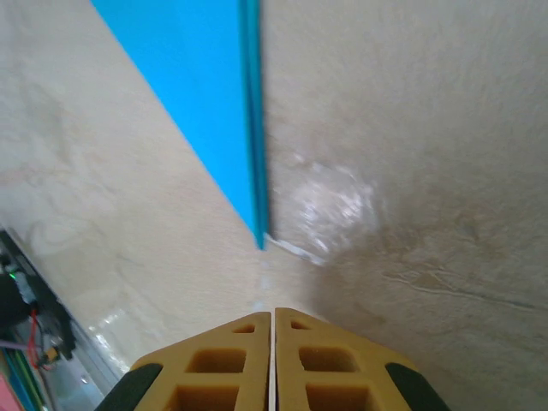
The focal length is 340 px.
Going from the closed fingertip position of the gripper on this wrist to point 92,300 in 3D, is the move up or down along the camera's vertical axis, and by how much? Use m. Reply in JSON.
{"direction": "down", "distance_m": 0.041}

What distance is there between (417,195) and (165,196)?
9.8cm

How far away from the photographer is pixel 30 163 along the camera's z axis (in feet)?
0.828

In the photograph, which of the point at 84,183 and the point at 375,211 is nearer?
the point at 375,211

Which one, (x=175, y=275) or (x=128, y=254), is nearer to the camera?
(x=175, y=275)

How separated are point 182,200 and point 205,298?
0.137 feet

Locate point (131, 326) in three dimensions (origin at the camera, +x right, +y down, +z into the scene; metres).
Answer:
(-0.089, 0.078, 0.212)

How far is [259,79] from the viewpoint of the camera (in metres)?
0.085

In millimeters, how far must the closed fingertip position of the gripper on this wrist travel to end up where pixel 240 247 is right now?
29

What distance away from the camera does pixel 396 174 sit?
7.0cm

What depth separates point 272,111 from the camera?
8.6 centimetres

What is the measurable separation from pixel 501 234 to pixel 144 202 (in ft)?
0.431

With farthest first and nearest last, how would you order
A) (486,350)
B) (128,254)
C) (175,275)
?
1. (128,254)
2. (175,275)
3. (486,350)

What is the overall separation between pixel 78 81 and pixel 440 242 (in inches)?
6.48

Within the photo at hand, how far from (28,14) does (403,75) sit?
195 mm

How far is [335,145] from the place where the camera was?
0.077 meters

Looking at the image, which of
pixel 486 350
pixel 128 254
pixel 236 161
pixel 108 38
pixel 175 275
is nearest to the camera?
pixel 486 350

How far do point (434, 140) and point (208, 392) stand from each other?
6.2 centimetres

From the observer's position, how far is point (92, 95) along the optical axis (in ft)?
0.490

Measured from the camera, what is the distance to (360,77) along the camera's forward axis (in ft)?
0.225

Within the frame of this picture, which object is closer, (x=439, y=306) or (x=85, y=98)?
(x=439, y=306)

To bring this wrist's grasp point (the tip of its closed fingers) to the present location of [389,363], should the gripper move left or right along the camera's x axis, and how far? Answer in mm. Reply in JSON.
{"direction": "right", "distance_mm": 22}

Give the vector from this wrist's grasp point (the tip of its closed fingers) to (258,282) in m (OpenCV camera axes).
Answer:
(-0.005, -0.008, 0.018)

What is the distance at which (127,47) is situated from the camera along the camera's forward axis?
0.392ft

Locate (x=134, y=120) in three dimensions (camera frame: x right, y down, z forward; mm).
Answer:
(-54, -33, 132)

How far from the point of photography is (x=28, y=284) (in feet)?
1.211

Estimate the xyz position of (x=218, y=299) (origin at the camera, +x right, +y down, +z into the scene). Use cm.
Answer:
(-2.1, 3.7, 13.2)
